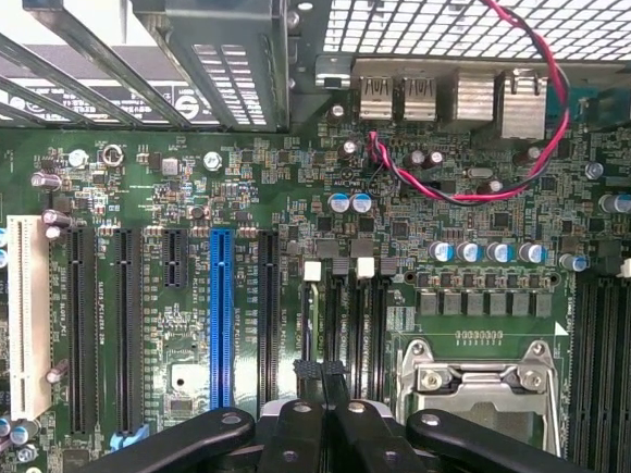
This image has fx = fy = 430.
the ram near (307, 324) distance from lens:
7.5 inches.
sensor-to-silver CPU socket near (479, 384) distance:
7.5 inches.
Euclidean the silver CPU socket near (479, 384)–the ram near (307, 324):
3.2 inches.
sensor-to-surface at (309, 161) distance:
7.5 inches.
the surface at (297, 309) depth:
7.5 inches.
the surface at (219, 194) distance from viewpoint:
7.4 inches.
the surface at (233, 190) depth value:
7.4 inches.
